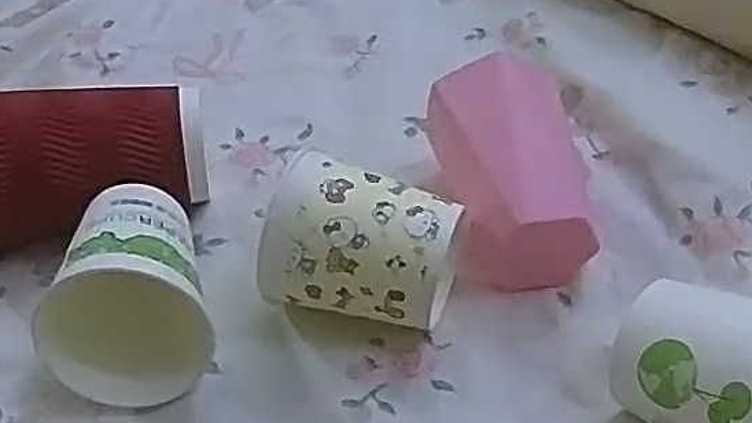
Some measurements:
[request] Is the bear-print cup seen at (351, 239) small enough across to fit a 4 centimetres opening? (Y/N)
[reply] N
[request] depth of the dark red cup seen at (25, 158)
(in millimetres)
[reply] Around 376 millimetres
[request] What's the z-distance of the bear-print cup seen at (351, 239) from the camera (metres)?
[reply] Around 0.324 metres
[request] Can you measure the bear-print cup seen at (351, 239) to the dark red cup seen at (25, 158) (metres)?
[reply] Around 0.167 metres
